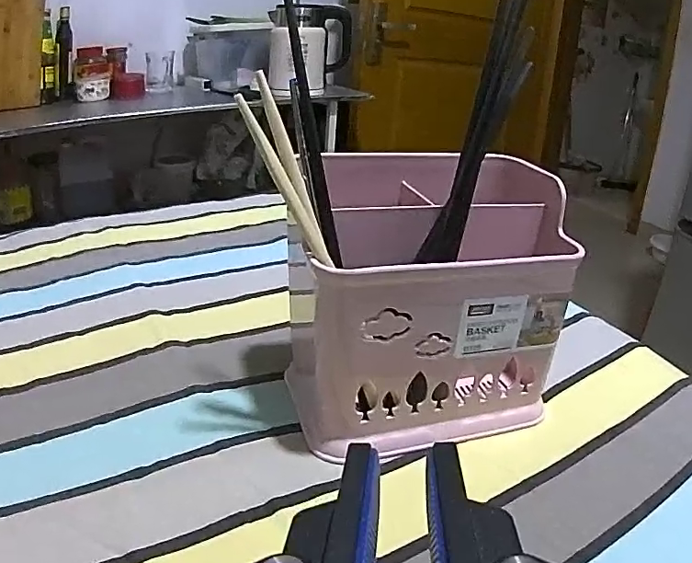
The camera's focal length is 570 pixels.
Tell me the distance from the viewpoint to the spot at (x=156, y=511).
Maybe 9.7 inches.
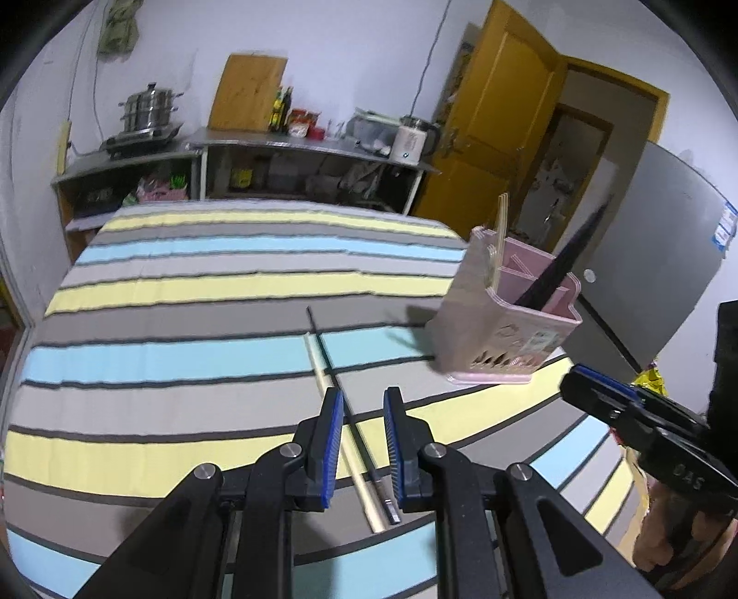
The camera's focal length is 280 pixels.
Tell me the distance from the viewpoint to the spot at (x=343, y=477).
Maybe 7.6 inches.
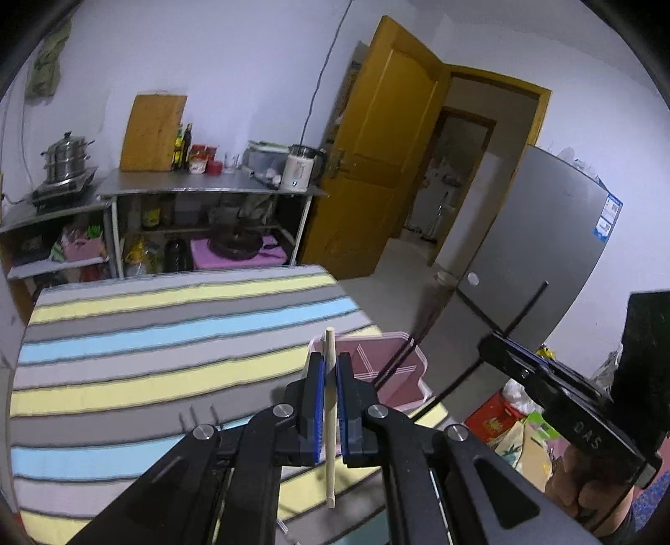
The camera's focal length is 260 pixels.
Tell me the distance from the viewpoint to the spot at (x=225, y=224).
Maybe 54.4 inches.
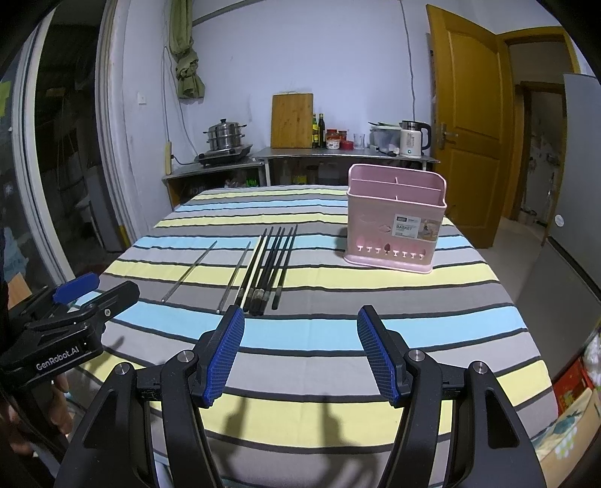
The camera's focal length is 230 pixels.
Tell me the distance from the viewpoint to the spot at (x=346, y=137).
Maybe 62.5 inches.
